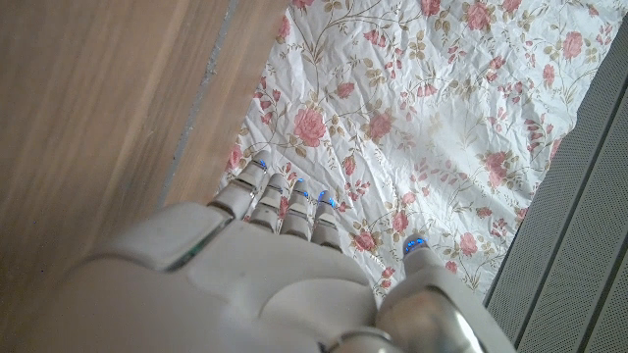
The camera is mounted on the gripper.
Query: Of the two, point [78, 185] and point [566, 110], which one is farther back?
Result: point [566, 110]
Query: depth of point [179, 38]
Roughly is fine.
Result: 17 cm
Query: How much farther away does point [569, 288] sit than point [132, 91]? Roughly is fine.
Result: 96 cm
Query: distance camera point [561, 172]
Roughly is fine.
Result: 115 cm
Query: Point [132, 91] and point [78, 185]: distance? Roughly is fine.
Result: 6 cm
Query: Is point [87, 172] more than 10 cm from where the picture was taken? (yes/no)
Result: yes
